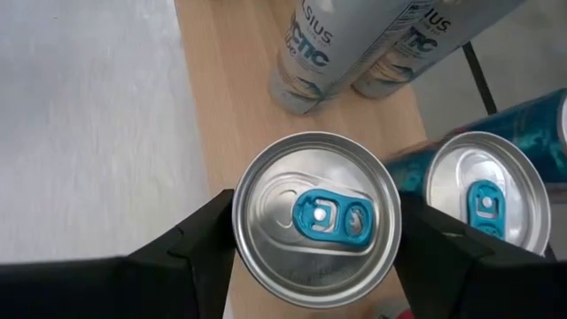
Q1. Camera distance of the blue soda can at x=314, y=217? Measure in m. Answer in a sentence.
A1. The blue soda can at x=314, y=217 lies at roughly 0.086 metres from the camera.

